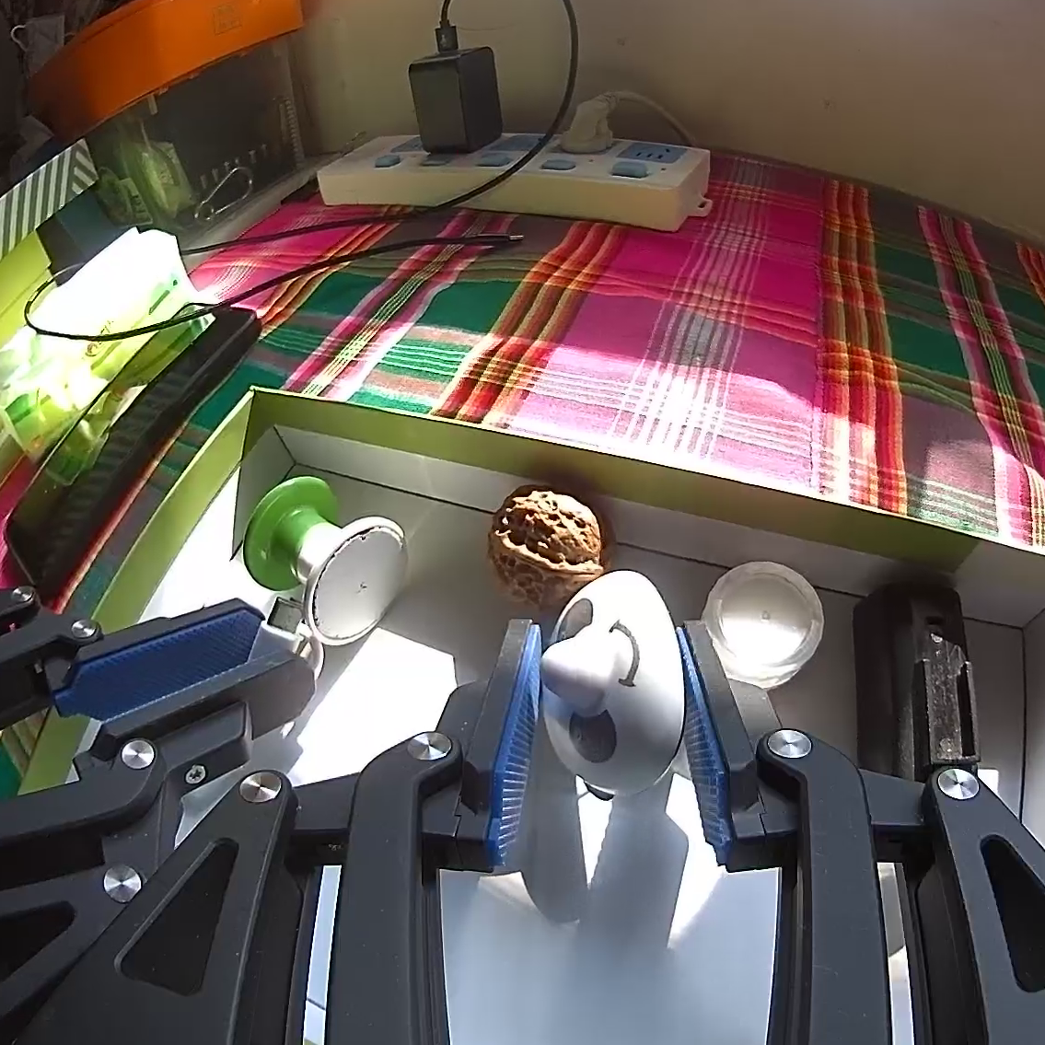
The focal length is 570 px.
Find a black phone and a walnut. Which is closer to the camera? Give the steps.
Black phone: at (137, 449), depth ≈ 17.2 cm
Walnut: at (547, 546), depth ≈ 12.2 cm
Compare the depths: 12.2 < 17.2
Closer to the camera: walnut
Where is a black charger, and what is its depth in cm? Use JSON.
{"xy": [456, 102], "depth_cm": 26.3}
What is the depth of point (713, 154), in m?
0.34
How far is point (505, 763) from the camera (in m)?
0.08
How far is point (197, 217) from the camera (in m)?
0.33
